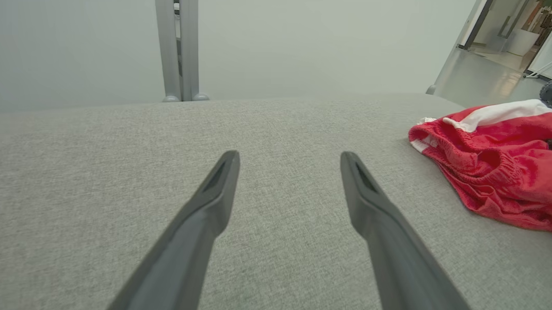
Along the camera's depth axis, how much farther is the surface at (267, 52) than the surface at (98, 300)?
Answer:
50.2 centimeters
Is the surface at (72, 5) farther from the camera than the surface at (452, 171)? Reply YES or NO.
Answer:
YES
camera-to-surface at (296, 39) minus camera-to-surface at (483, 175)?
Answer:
41.6 centimeters
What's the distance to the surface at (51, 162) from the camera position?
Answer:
19.8 centimeters
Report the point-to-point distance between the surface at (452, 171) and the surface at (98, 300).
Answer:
30.9 centimeters
